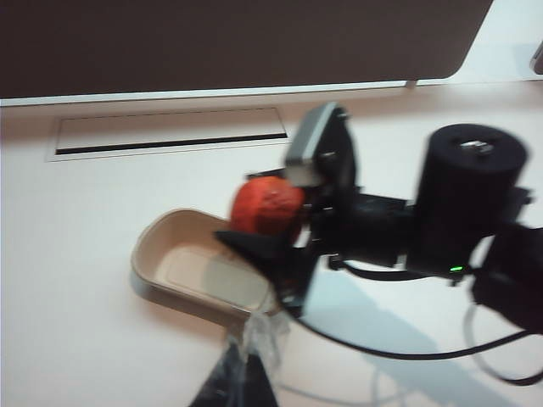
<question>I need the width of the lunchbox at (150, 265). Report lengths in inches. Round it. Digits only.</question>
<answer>6</answer>
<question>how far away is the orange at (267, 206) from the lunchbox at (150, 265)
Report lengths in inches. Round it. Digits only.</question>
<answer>8</answer>
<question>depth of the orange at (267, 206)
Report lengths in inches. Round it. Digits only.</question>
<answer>13</answer>
